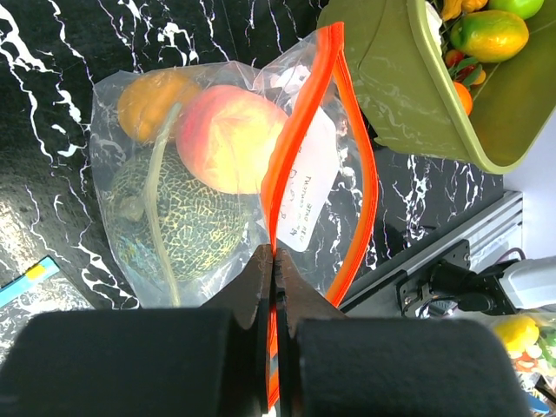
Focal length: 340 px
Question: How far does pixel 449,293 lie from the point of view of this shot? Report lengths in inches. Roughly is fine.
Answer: Its depth is about 23 inches.

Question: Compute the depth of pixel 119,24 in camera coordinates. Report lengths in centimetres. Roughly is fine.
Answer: Roughly 31 centimetres from the viewpoint.

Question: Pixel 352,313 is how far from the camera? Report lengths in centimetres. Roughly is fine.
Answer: 54 centimetres, roughly.

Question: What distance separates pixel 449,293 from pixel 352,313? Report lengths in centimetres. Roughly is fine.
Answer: About 18 centimetres.

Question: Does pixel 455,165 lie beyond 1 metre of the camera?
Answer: Nope.

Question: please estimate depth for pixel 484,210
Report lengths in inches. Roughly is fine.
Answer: Close to 27 inches.

